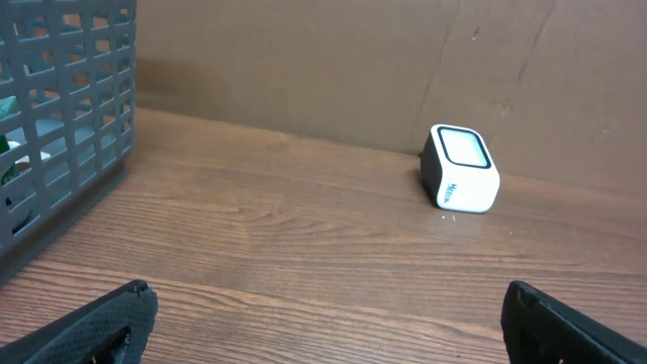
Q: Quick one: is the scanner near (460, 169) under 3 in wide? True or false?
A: false
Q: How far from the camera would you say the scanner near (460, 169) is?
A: Close to 46.1 cm.
